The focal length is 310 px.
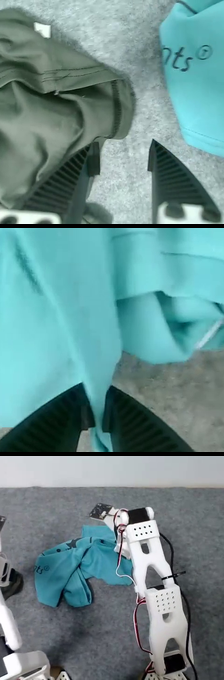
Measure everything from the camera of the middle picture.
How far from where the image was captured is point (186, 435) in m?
0.183

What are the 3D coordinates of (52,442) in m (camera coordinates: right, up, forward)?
(-0.018, -0.032, 0.096)

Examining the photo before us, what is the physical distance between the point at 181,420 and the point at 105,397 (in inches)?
3.02

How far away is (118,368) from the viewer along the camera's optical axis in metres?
0.166

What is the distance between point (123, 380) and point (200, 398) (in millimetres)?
46

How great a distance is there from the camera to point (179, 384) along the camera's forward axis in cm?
17.1

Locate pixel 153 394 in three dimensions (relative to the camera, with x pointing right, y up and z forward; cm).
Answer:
(2.3, -3.1, 17.3)

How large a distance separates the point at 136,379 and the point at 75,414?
64mm

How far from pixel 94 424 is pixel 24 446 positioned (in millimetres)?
34

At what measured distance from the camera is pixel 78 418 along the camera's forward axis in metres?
0.113

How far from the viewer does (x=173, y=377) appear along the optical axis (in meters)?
0.169

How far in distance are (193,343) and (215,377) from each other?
0.055 metres

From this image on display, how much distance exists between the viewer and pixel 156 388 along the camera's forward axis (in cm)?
17.1

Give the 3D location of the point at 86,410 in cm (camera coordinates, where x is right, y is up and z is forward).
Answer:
(-1.0, -2.7, 11.7)

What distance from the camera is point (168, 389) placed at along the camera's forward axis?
0.172 metres

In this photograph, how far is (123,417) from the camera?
10.9 centimetres

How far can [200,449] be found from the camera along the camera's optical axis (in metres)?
0.187
